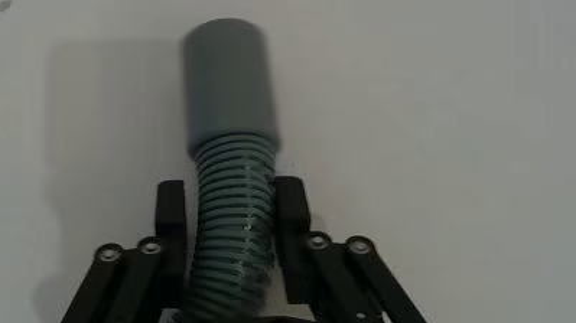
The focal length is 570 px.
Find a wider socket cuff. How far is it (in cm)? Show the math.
Position in the image: (233, 88)
Edges: (184, 88), (272, 81)
Size in pixels = sqrt((272 - 184)**2 + (88 - 81)**2) = 88 px
Real size ~ 2.7 cm
Distance from the camera = focal length * real size / size in pixels = 570 * 2.7 / 88 = 17.5 cm
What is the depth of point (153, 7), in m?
0.18
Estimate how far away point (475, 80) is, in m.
0.17
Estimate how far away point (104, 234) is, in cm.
15.6
